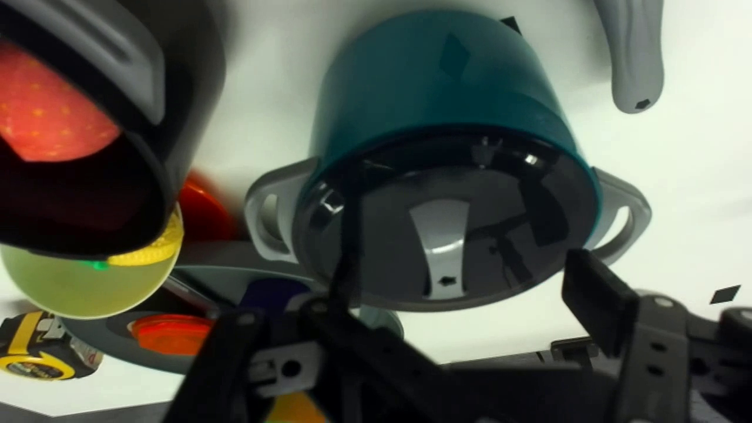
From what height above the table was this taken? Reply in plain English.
The camera is at 17.7 cm.

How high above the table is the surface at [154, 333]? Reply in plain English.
It's 4.1 cm up.

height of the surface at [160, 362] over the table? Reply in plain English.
Its height is 3.3 cm.

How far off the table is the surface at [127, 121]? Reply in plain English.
It's 8.9 cm up.

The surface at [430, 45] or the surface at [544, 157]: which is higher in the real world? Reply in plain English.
It's the surface at [544, 157].

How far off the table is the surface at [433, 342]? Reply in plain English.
It's 0.0 cm up.

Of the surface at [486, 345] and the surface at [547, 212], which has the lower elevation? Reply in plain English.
The surface at [486, 345] is lower.

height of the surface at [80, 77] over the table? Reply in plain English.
It's 8.8 cm up.

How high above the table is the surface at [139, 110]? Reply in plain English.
Its height is 8.4 cm.

